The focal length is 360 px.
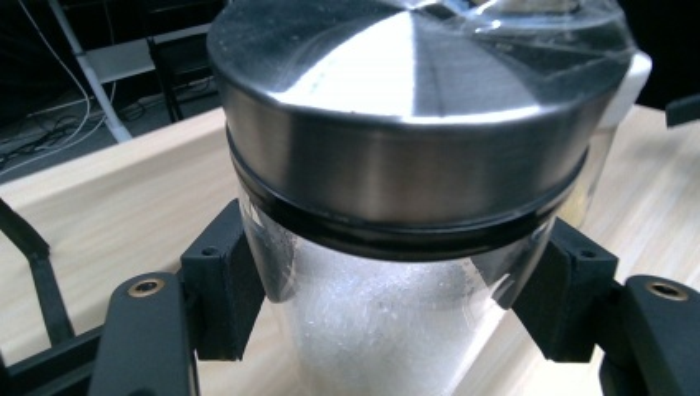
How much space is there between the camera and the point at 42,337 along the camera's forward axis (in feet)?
0.766

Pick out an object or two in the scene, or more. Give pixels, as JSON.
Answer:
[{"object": "lid", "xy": [413, 106]}]

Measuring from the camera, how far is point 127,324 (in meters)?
0.060

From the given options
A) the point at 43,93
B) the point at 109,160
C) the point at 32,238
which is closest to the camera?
the point at 32,238

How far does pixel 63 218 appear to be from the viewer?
309 mm

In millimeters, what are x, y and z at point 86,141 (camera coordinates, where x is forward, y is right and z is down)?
(1679, -1245, -271)

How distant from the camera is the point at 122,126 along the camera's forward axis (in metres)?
1.705

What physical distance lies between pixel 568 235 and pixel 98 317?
0.915 ft

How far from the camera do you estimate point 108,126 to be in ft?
5.687

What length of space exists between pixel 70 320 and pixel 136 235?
8.2cm

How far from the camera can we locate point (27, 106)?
1687mm

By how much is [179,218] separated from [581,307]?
12.16 inches

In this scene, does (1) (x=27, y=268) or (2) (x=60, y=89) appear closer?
(1) (x=27, y=268)

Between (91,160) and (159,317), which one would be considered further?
(91,160)

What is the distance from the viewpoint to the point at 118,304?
0.210 feet

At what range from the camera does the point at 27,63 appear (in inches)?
63.67

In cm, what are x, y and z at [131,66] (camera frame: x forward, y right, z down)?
(166.9, -102.8, -61.8)

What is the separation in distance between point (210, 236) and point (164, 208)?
27.6 centimetres
